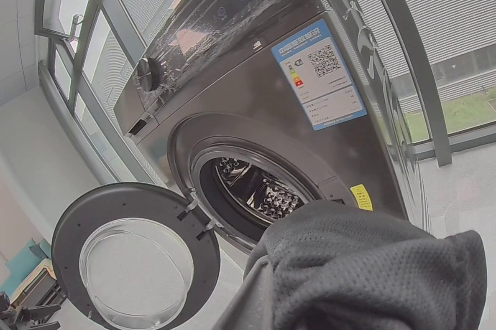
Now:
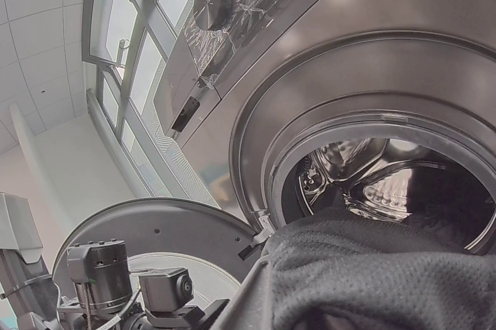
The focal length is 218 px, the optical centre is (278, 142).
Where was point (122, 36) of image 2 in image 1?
[75, 11]
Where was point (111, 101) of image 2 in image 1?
[63, 73]
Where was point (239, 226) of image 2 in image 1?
[178, 199]
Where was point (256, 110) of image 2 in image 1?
[180, 133]
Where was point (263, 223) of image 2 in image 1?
[193, 196]
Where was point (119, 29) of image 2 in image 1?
[73, 1]
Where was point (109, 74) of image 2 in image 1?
[62, 47]
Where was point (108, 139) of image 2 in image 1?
[61, 113]
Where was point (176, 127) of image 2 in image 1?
[132, 132]
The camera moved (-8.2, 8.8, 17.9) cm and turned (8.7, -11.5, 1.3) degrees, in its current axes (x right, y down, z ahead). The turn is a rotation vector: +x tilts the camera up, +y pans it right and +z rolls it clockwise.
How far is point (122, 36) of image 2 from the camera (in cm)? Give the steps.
Same point in image 1: (75, 11)
Lens distortion: too large to triangulate
Estimated depth ≈ 186.6 cm
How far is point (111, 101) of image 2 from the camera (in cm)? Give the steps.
Same point in image 1: (63, 73)
Lens distortion: too large to triangulate
Estimated depth ≈ 275.2 cm
